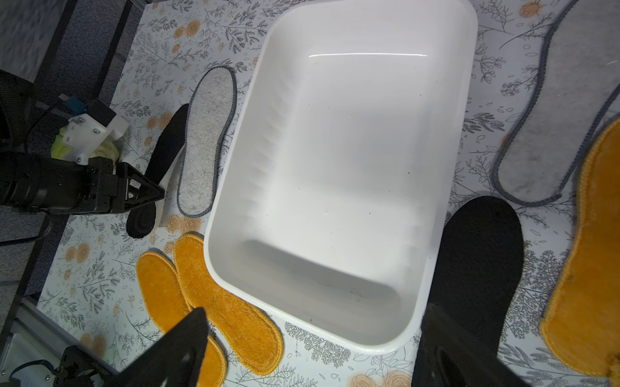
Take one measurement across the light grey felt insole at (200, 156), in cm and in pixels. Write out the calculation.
Real span ≈ 27.1 cm
Opposite edges: (187, 215), (221, 67)
Span in pixels = √((221 - 187)² + (215 - 67)²) = 152 px
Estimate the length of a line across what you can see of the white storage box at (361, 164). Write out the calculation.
Real span ≈ 24.7 cm
Opposite edges: (234, 137), (450, 184)
Span in pixels = √((450 - 234)² + (184 - 137)²) = 221 px
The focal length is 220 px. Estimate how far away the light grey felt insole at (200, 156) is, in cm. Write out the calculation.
Distance from the camera = focal length · real span / span in pixels = 220 · 27.1 / 152 = 39.2 cm
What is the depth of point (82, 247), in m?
0.449
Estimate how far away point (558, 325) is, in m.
0.200
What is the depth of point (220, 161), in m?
0.376
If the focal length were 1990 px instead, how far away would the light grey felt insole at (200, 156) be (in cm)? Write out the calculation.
Distance from the camera = focal length · real span / span in pixels = 1990 · 27.1 / 152 = 354.8 cm
